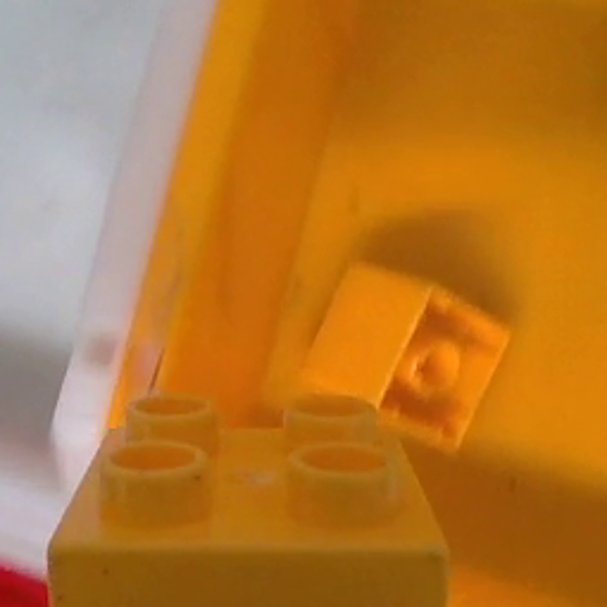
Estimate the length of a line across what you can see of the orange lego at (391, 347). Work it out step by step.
True size: about 4.2 cm
Endpoints: (324, 319), (486, 388)
Size in the image = sqrt((486 - 324)^2 + (388 - 319)^2) = 176 px
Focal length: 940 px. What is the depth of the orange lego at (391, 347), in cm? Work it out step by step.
Distance from the camera = focal length * true size / size in the image = 940 * 4.2 / 176 = 22.4 cm
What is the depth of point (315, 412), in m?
0.095
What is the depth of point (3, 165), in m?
0.268
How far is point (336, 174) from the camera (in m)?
0.244
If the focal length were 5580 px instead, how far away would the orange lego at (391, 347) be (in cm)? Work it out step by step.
Distance from the camera = focal length * true size / size in the image = 5580 * 4.2 / 176 = 133.2 cm
